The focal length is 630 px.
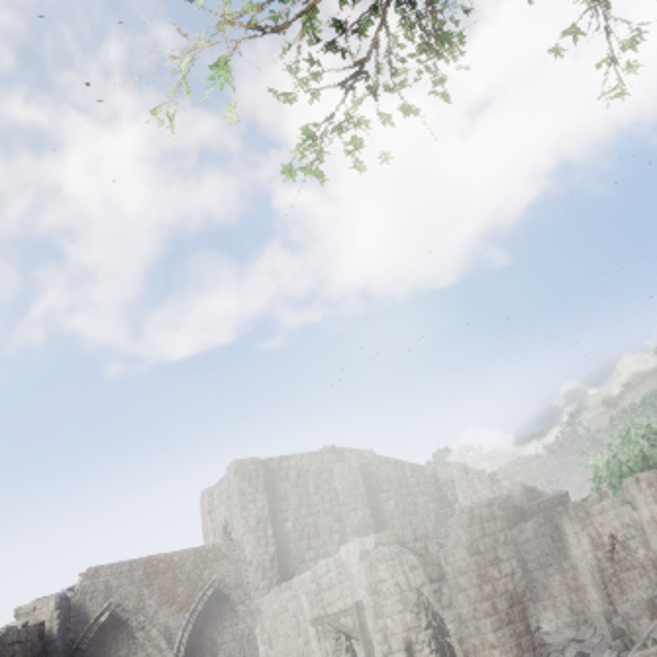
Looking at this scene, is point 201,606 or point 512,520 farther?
point 512,520

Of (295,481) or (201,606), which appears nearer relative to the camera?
(201,606)

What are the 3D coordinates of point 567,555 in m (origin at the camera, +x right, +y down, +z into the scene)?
(12.20, 11.30, 30.83)

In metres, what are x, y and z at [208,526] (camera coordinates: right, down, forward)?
(-5.57, 9.79, 33.52)

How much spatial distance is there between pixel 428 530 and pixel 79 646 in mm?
16303

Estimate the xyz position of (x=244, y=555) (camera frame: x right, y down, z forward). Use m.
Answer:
(-3.29, 9.72, 28.78)

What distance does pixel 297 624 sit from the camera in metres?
24.2

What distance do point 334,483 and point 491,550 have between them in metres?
17.1

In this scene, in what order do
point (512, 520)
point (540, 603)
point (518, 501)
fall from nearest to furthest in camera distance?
1. point (540, 603)
2. point (512, 520)
3. point (518, 501)

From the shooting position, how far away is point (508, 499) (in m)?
35.5

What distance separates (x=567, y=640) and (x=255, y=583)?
1301 centimetres

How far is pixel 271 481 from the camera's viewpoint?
3104 cm

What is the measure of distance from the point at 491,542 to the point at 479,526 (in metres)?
0.47

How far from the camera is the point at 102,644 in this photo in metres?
25.1

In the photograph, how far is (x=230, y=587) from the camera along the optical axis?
27808mm

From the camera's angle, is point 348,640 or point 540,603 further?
point 540,603

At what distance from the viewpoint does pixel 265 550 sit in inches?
1148

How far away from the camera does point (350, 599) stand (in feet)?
69.8

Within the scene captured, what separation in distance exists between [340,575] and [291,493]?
31.1 ft

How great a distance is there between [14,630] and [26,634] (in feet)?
2.07

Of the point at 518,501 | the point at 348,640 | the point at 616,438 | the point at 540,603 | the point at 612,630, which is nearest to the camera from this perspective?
the point at 348,640

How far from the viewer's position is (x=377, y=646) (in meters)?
19.2

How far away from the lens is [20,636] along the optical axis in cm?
2250
